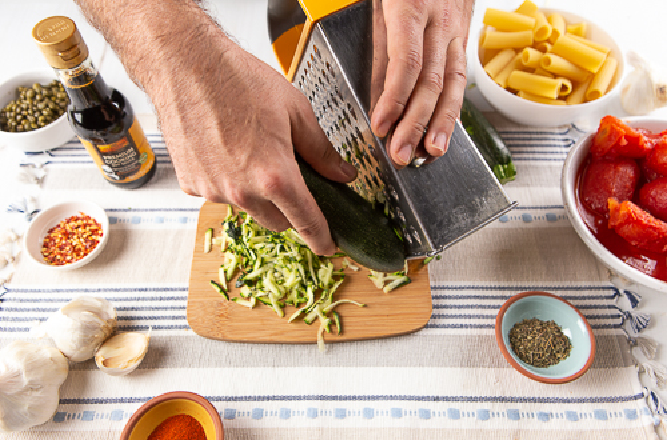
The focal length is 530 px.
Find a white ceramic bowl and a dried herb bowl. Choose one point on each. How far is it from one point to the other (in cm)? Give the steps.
White ceramic bowl: at (547, 111), depth ≈ 49.0 cm
Dried herb bowl: at (562, 320), depth ≈ 41.9 cm
Difference across the image ≈ 18.2 cm
Depth difference = 49.0 - 41.9 = 7.1 cm
Straight-line distance = sqrt(difference across the image^2 + depth difference^2) = sqrt(18.2^2 + 7.1^2) = 19.5 cm
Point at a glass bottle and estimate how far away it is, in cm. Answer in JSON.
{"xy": [96, 107], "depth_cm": 42.7}
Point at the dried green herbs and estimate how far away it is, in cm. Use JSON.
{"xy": [539, 343], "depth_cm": 40.4}
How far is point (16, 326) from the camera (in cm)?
44.0
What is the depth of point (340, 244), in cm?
40.2
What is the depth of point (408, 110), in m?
0.34
